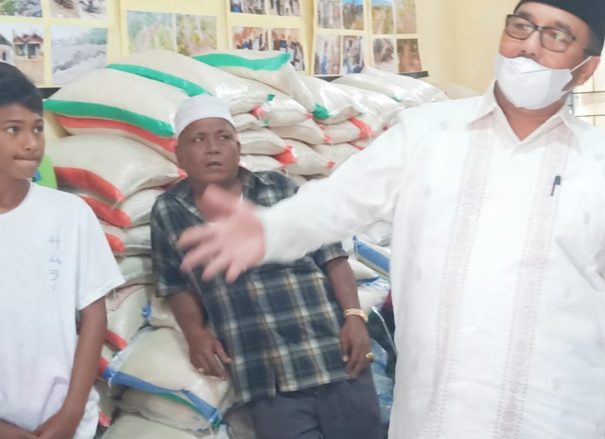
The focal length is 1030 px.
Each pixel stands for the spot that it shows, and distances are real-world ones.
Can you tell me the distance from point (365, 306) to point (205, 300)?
635 mm

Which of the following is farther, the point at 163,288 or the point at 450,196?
the point at 163,288

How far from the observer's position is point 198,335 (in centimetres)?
260

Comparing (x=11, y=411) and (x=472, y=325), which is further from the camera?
(x=11, y=411)

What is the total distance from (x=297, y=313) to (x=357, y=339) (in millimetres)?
165

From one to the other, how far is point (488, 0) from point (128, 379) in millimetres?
4472

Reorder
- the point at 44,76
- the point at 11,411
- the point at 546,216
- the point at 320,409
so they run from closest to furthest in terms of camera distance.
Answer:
the point at 546,216
the point at 11,411
the point at 320,409
the point at 44,76

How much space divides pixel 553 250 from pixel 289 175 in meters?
1.93

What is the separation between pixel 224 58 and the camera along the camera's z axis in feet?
11.2

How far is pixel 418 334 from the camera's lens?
172 cm

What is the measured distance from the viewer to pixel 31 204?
2235mm

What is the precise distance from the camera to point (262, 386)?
254 centimetres

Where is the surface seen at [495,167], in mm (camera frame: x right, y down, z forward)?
(317, -85, 1700)

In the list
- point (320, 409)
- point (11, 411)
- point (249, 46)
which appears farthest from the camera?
point (249, 46)

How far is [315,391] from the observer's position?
257 cm

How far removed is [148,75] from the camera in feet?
9.87

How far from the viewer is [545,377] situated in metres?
1.65

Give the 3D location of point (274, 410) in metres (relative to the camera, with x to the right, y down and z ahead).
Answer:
(-0.07, 0.47, 2.54)

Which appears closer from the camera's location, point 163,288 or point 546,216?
point 546,216

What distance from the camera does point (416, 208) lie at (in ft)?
5.67

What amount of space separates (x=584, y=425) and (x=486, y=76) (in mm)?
4973

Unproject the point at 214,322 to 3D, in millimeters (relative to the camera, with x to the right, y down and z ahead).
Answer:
(-224, 262, 2612)

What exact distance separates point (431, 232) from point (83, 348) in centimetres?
94
